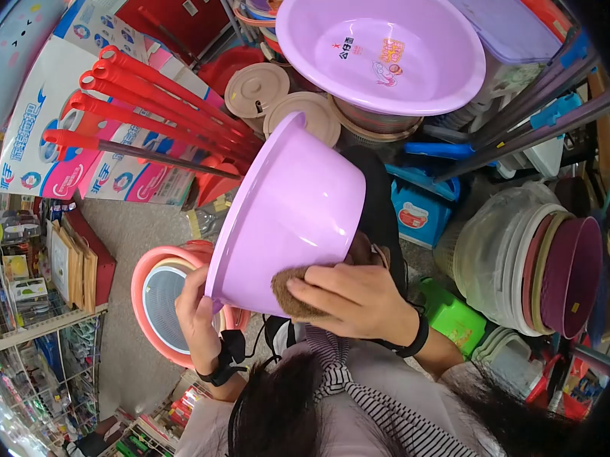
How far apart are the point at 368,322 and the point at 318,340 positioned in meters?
0.158

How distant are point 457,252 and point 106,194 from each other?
1004 mm

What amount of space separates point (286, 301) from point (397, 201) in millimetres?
691

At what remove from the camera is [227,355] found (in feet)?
0.979

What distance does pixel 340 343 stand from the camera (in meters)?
0.319

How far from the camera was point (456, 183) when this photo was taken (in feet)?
2.237

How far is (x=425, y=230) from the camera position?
2.564 ft

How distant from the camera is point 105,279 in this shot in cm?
90.3

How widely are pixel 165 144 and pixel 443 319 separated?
98.6 cm

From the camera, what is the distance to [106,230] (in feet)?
3.213

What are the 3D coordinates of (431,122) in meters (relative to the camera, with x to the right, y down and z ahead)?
(0.380, -0.307, 0.565)

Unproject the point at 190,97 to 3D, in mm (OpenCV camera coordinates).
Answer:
(-214, -251, 355)

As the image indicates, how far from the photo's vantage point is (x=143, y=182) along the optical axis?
0.612 m

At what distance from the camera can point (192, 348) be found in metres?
0.223

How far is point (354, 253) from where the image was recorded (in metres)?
0.309

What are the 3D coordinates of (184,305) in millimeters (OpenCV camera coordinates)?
(-126, 83, 214)

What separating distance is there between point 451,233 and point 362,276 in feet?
2.176
